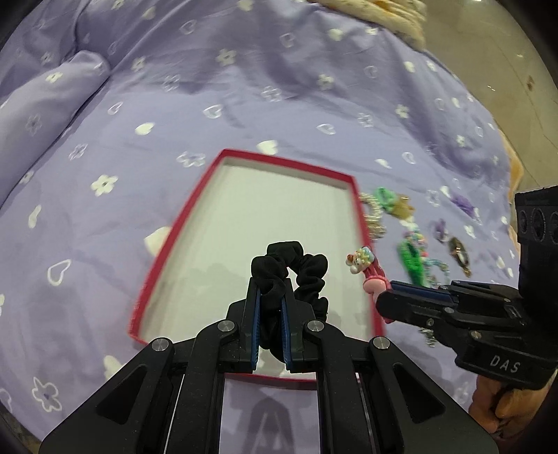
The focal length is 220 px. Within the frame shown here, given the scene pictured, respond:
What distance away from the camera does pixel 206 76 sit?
0.377 m

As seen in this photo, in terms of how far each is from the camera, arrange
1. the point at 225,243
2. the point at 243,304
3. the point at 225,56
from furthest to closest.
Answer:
the point at 225,56, the point at 225,243, the point at 243,304

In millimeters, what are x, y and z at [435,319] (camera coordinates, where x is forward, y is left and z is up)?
(89, -96, -51)

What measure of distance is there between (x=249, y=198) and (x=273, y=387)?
0.225m

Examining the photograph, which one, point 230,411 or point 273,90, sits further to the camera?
point 273,90

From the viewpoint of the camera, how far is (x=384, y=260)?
255 mm

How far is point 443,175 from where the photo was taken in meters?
0.466

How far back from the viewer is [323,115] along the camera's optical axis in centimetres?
43.7

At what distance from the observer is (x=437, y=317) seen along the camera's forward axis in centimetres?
8.8

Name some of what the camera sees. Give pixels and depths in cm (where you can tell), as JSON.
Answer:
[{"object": "pink hair clip", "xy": [371, 279], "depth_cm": 13.3}, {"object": "shallow red-rimmed box", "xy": [286, 162], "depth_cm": 32.3}, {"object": "black scrunchie", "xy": [309, 269], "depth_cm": 13.9}, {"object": "purple pillow", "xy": [52, 97]}]

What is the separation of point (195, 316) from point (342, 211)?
239 mm

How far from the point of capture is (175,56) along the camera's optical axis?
34.4cm

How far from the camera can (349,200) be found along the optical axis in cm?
31.6

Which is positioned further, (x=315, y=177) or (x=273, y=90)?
(x=273, y=90)

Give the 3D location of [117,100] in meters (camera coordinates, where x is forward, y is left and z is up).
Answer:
(0.349, 0.364, 0.309)

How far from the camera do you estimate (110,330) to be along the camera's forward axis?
140mm

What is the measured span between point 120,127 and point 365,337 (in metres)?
0.518

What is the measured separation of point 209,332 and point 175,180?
0.251m
